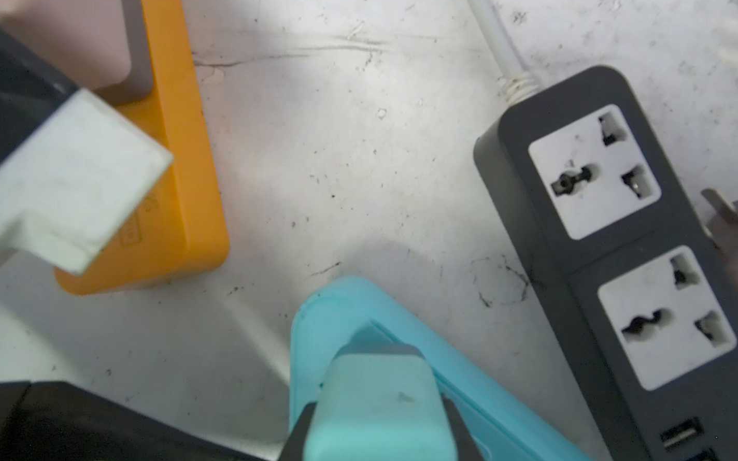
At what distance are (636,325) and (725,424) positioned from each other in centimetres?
3.6

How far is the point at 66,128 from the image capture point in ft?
0.219

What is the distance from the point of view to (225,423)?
148mm

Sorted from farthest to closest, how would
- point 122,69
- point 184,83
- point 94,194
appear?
point 184,83 → point 122,69 → point 94,194

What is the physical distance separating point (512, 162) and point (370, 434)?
93mm

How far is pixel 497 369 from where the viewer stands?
144mm

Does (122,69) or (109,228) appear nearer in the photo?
(109,228)

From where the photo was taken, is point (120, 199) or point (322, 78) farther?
point (322, 78)

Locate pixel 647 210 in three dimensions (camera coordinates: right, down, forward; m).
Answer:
(0.093, -0.006, 0.115)

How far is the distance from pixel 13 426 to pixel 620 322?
6.80 inches

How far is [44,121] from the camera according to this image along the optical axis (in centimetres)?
6.5

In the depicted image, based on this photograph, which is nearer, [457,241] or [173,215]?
[173,215]

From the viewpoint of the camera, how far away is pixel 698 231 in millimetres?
114

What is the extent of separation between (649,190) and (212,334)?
0.172 meters

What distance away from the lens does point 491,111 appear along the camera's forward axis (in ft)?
0.490

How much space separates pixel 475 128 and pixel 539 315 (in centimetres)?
7.8

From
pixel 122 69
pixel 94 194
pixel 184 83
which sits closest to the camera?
pixel 94 194

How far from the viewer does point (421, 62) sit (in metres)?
0.152

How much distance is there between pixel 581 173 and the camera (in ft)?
0.391

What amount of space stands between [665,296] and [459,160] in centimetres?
8.3

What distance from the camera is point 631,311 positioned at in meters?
0.113

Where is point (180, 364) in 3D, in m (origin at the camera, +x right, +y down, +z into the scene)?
(-0.079, 0.052, 0.150)

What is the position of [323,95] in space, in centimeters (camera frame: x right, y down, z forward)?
(-2.0, -5.6, 15.3)
